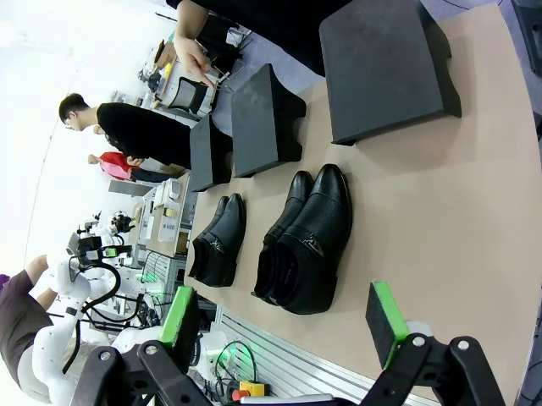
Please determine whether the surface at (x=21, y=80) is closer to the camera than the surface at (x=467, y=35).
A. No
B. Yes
A
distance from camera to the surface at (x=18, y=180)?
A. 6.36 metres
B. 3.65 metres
B
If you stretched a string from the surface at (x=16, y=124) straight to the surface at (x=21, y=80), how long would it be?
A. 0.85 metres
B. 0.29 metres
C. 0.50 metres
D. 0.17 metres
A
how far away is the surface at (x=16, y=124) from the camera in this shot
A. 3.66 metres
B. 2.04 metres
A
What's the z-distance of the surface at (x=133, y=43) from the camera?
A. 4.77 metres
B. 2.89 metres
A
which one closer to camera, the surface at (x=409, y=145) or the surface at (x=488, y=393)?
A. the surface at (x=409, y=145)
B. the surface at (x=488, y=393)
B
